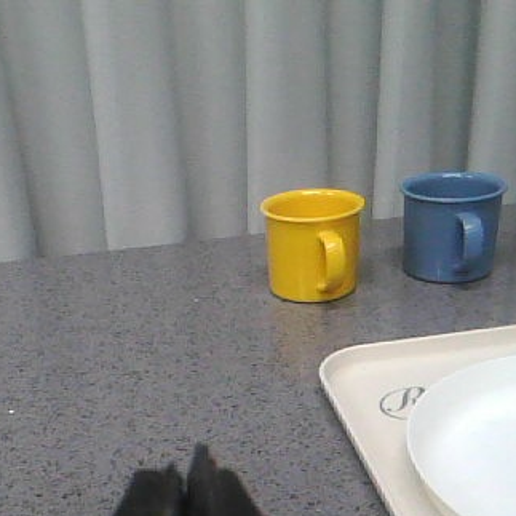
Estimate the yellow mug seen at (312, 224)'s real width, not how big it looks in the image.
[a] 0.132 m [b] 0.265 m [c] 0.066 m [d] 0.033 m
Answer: c
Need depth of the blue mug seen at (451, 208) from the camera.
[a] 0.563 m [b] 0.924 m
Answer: a
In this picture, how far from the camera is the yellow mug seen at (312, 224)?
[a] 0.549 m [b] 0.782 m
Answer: a
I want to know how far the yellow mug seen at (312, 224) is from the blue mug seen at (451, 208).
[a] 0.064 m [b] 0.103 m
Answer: b
